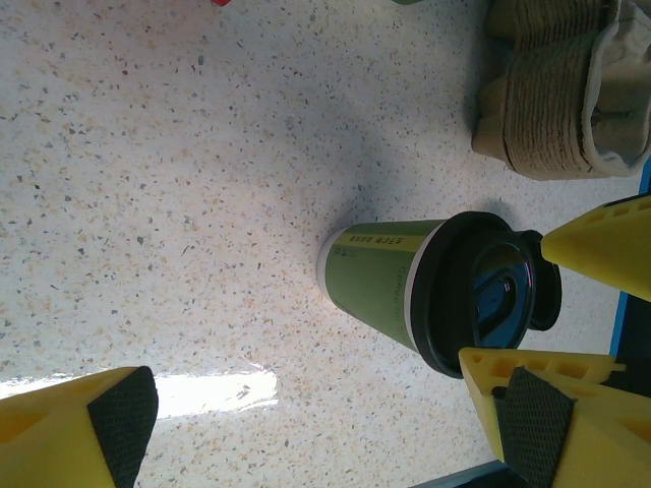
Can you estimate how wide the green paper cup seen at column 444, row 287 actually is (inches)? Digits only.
3.1
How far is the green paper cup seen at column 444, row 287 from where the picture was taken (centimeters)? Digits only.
18.8
